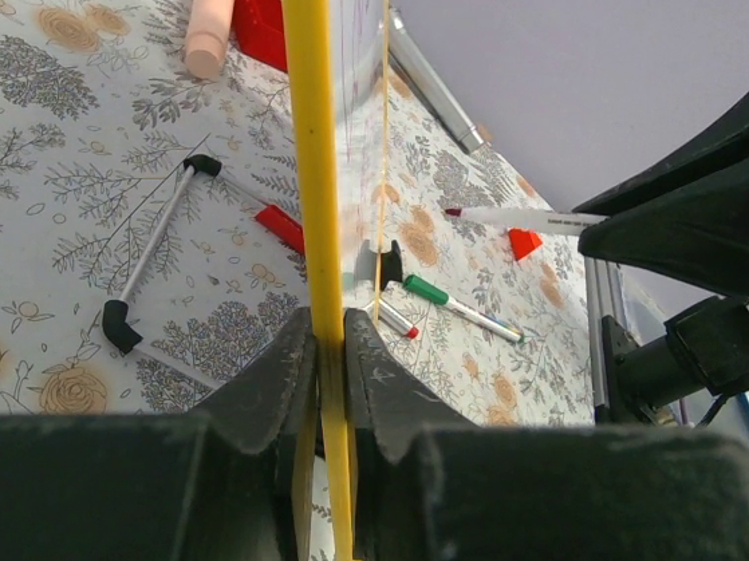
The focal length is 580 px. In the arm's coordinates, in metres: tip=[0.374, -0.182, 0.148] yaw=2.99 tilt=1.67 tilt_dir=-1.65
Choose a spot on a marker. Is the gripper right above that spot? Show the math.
Marker: pixel (416, 284)
Going straight down, the gripper lands at: (119, 503)
Gap right in the image ≈ 0.179 m
Gap up in the image ≈ 0.215 m
Image right, in the arm's axes = (cos(yaw), sin(yaw)) = (cos(2.99), sin(2.99)) = (-0.989, 0.151)
Image up, in the arm's axes = (-sin(yaw), cos(yaw)) = (-0.151, -0.989)
Move = gap right × image right + gap up × image up = 0.179 × (-0.989, 0.151) + 0.215 × (-0.151, -0.989) = (-0.209, -0.186) m
New position = tip + move = (0.374, -0.182) + (-0.209, -0.186) = (0.165, -0.368) m
Distance to move = √((-0.209)² + (-0.186)²) = 0.280 m
Lined up (within 0.02 m)? 0.280 ≥ 0.02, so no
